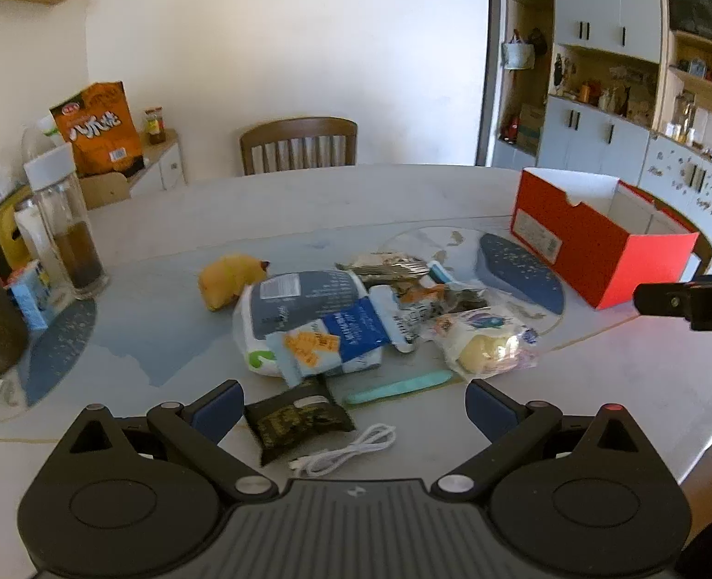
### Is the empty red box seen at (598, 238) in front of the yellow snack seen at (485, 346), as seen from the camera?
no

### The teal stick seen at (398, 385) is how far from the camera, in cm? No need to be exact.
around 27 centimetres

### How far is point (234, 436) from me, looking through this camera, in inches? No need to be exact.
around 9 inches

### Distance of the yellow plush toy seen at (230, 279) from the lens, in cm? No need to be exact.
around 33 centimetres

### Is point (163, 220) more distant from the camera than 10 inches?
yes

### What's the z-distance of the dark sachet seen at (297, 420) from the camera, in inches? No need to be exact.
around 9 inches

